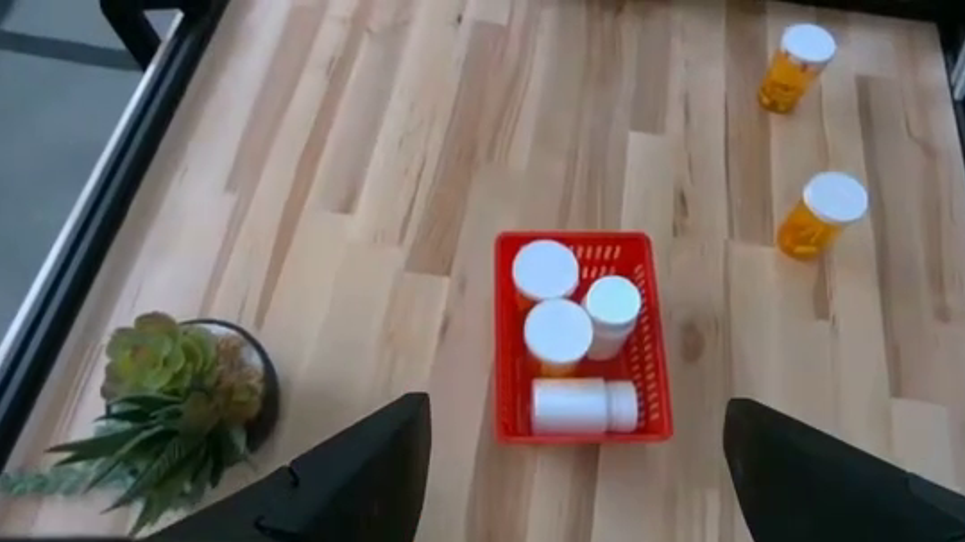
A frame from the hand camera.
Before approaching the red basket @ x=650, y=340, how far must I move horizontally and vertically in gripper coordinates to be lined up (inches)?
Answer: 2.7 to the right; 3.5 down
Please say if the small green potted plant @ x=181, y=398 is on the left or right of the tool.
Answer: left
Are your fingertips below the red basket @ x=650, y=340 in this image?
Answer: yes
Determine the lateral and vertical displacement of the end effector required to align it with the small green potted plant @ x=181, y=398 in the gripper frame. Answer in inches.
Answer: 8.4 to the left; 3.7 down
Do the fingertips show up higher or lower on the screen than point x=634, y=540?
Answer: higher
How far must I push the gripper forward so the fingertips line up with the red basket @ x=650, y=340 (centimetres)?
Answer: 27.8
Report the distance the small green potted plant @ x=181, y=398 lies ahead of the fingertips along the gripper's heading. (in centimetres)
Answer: 19.9
